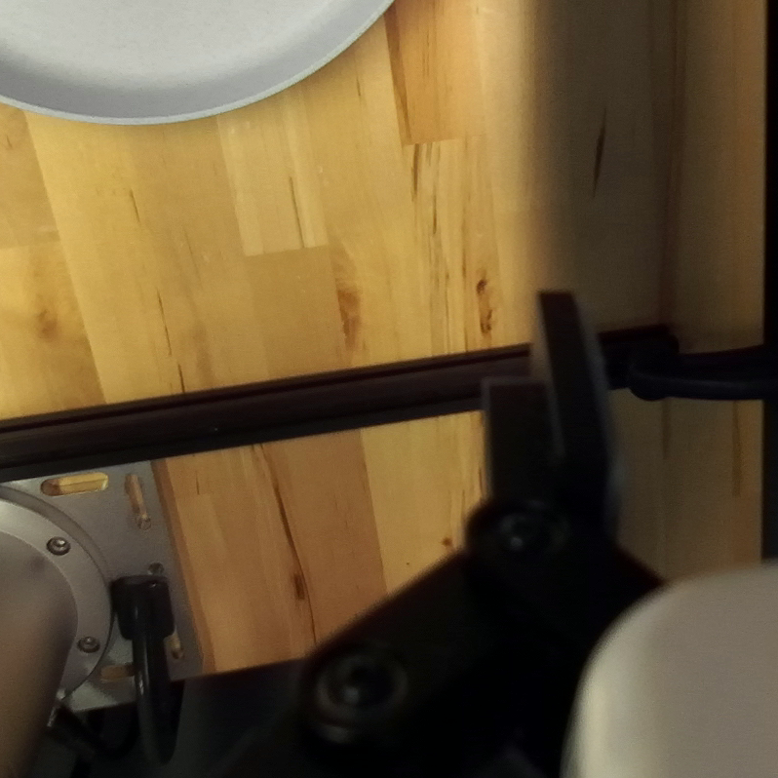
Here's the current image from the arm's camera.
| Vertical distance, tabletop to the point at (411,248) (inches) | 0 |
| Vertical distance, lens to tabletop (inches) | 16 |
